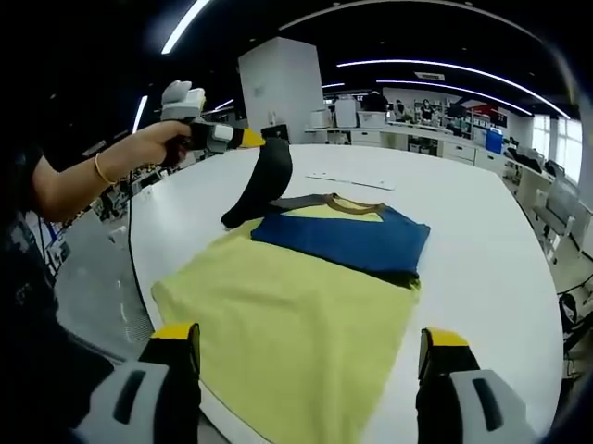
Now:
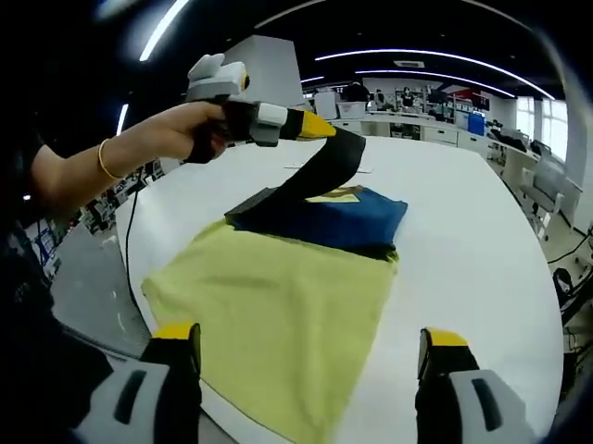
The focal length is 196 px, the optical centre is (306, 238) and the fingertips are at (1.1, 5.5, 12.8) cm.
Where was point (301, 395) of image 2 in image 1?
[317, 418]
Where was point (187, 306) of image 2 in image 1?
[200, 316]
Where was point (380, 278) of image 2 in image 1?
[401, 306]
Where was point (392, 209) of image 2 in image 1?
[415, 233]
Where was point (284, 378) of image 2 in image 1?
[301, 402]
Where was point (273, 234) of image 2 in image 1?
[293, 249]
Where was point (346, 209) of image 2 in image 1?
[368, 228]
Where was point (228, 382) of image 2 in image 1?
[242, 400]
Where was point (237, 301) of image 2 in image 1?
[253, 316]
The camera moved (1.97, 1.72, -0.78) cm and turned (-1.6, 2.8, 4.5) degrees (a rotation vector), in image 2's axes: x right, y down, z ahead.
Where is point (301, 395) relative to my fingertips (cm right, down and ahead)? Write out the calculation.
Same point in image 1: (317, 418)
Lens distortion: too large to triangulate
Depth ≈ 12.9 cm
Right of the camera ≈ -0.5 cm
Down from the camera ≈ 13.6 cm
From the fingertips = (right, down, depth) - fingertips = (-0.5, 13.6, 12.9) - (1.1, 5.5, 12.8) = (-1.6, 8.1, 0.1) cm
Between the fingers? no
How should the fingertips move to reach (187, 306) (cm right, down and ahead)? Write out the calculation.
Same point in image 1: (200, 316)
Lens distortion: too large to triangulate
Depth ≈ 22.4 cm
Right of the camera ≈ -16.6 cm
Down from the camera ≈ 9.5 cm
From the fingertips = (right, down, depth) - fingertips = (-16.6, 9.5, 22.4) - (1.1, 5.5, 12.8) = (-17.7, 4.0, 9.6) cm
Between the fingers? no
